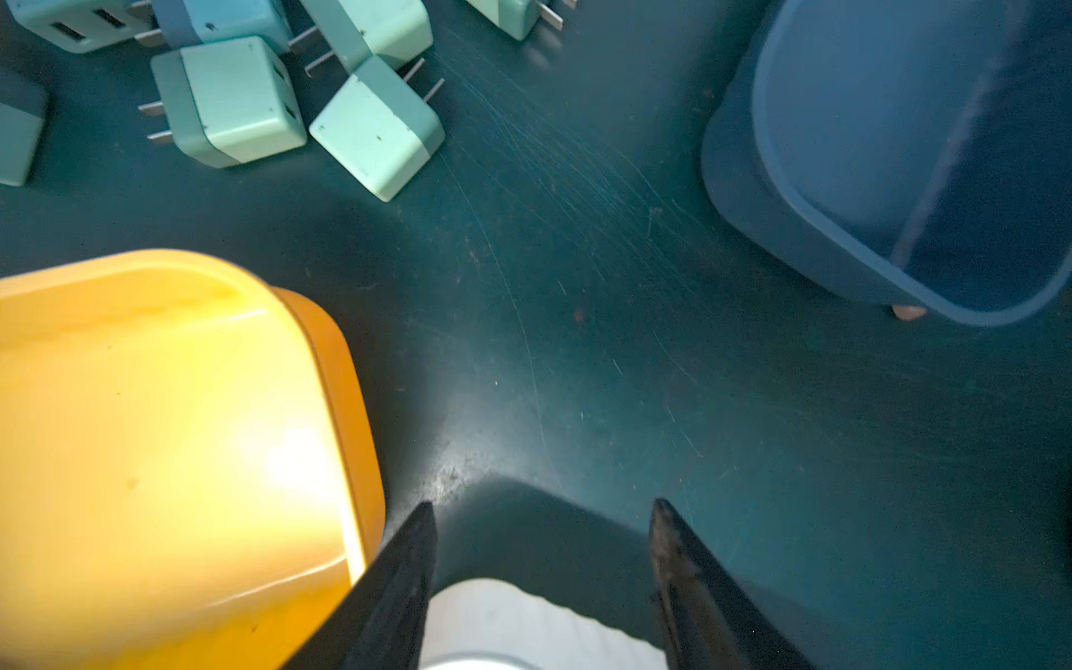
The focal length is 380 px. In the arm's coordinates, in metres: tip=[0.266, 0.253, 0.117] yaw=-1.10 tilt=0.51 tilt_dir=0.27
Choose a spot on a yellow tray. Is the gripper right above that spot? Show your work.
Yellow tray: pixel (191, 489)
Where the gripper would land: (514, 426)
Offset right in the picture ≈ -0.157 m
Offset up in the picture ≈ -0.026 m
Picture right, in the arm's axes = (cos(yaw), sin(yaw)) = (cos(-1.10), sin(-1.10)) = (0.454, -0.891)
Picture up, in the arm's axes = (-sin(yaw), cos(yaw)) = (0.891, 0.454)
Move = offset right · picture right + offset up · picture up = -0.157 · (0.454, -0.891) + (-0.026) · (0.891, 0.454) = (-0.094, 0.128) m
New position = tip + move = (0.266, 0.253) + (-0.094, 0.128) = (0.172, 0.381) m
Distance to move = √((-0.094)² + 0.128²) = 0.159 m
Lined up (within 0.02 m)? 0.159 ≥ 0.02, so no
